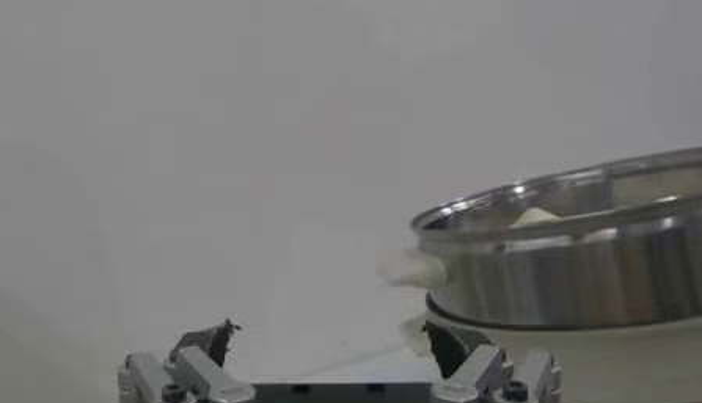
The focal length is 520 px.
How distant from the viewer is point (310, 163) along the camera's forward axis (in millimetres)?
720

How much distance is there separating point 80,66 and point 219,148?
207 mm

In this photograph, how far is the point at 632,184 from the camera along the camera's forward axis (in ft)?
1.763

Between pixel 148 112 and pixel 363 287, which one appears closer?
pixel 148 112

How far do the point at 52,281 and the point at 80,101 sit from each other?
245mm

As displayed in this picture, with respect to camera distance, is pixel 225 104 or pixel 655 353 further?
pixel 225 104

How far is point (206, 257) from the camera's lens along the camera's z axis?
70.1 cm

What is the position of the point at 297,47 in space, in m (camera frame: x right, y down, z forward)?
(-0.074, -0.209, 0.705)

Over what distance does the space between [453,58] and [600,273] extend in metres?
0.493

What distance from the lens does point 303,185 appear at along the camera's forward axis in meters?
0.721

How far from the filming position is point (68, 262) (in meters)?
0.661

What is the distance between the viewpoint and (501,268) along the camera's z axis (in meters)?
0.359

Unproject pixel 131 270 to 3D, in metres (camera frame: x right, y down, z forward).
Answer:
(-0.302, 0.094, 0.680)

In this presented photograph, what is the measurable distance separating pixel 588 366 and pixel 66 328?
0.635m

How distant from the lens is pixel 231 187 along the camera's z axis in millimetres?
700

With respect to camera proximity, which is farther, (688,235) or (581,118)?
(581,118)

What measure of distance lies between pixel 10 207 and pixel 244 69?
14.20 inches

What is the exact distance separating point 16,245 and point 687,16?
101.2cm

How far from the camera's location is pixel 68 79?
2.112ft

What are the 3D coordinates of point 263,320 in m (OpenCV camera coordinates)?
(-0.126, 0.170, 0.724)

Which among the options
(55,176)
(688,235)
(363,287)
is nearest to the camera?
(688,235)

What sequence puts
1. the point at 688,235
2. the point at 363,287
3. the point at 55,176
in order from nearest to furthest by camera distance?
the point at 688,235, the point at 55,176, the point at 363,287

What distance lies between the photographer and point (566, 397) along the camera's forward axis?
35.3 centimetres
